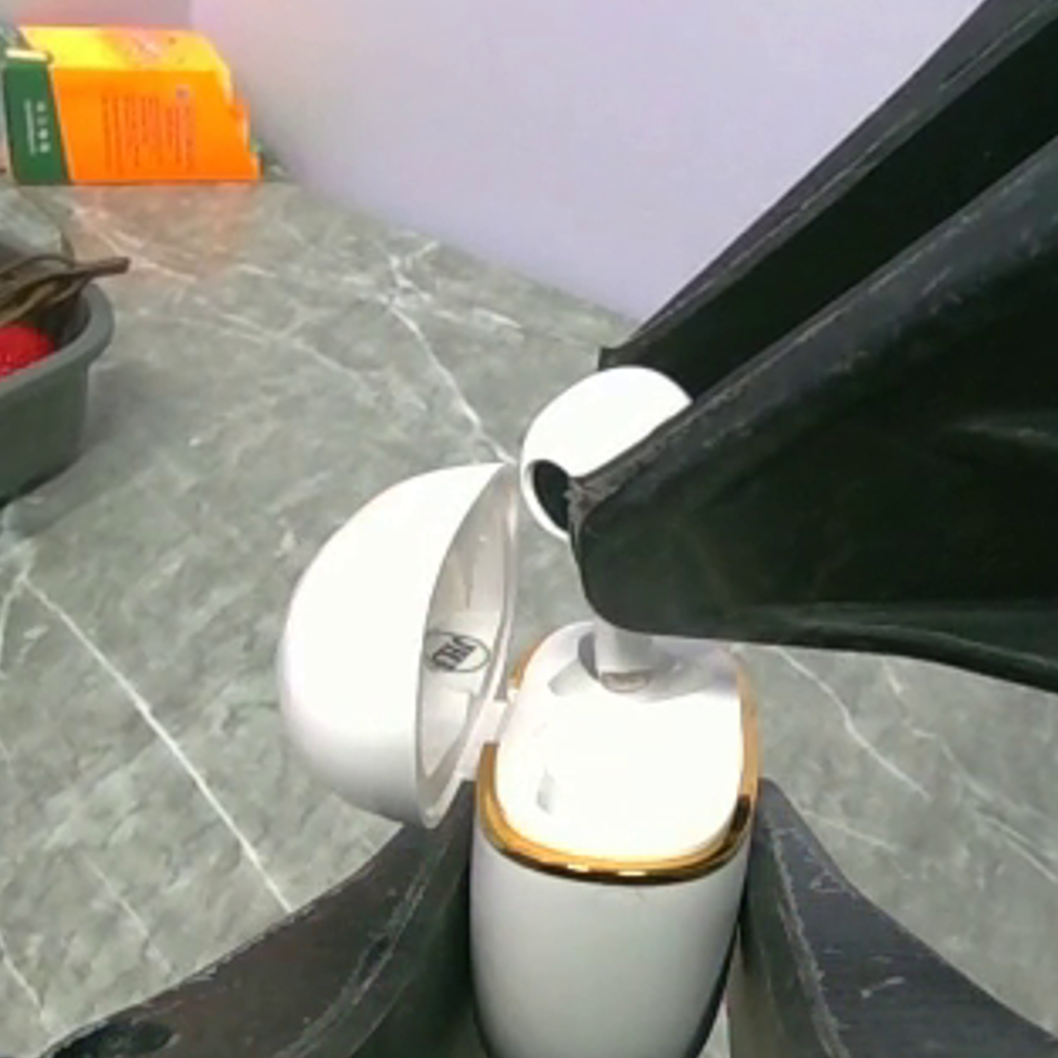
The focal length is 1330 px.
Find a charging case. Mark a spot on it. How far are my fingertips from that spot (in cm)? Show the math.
Where the fingertips would meet: at (625, 805), depth: about 14.9 cm
Charging case: at (620, 792), depth: about 10.7 cm
Forward = object depth - fingertip depth = 10.7 - 14.9 = -4.2 cm
Right of the fingertips: about 0.1 cm
Down from the fingertips: about -0.6 cm
Straight-line distance = sqrt(forward^2 + right^2 + down^2) = sqrt((-4.2)^2 + 0.1^2 + (-0.6)^2) = 4.2 cm
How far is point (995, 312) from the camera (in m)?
0.089
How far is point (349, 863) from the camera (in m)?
0.421
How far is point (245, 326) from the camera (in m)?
0.678
